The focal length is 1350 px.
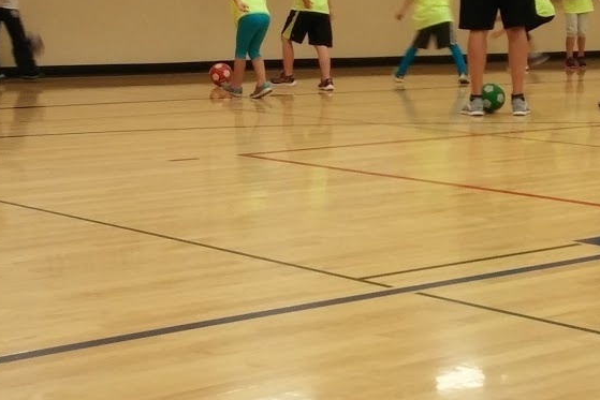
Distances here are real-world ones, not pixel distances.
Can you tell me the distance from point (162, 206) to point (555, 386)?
255 centimetres

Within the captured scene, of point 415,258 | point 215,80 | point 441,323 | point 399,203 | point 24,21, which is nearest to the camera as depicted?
point 441,323

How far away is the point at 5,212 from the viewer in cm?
479

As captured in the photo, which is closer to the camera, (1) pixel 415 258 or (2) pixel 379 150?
(1) pixel 415 258

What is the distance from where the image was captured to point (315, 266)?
3.80 meters

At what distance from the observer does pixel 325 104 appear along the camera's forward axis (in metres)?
9.71

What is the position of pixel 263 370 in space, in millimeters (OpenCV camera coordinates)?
(-72, 345, 2766)

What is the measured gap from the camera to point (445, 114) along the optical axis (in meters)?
8.82

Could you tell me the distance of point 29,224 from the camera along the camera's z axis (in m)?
4.55

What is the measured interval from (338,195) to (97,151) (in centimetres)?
201

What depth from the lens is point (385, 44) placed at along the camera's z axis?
51.9 feet

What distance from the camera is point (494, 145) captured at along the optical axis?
6.84 metres

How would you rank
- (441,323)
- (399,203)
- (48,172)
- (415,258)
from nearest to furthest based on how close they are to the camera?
1. (441,323)
2. (415,258)
3. (399,203)
4. (48,172)

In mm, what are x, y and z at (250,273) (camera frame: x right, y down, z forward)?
(-132, 200, 3705)

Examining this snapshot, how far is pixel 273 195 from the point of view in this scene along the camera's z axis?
16.9 ft

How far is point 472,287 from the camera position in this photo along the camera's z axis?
350 cm

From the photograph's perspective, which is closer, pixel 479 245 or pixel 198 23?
pixel 479 245

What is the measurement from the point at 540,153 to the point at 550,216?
6.10 feet

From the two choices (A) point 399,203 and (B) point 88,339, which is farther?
(A) point 399,203

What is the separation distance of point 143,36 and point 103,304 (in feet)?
35.7

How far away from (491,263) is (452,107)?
5.63 m

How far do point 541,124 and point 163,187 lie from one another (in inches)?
123

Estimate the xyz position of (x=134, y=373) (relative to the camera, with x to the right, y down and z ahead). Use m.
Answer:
(-0.33, 0.35, 2.77)
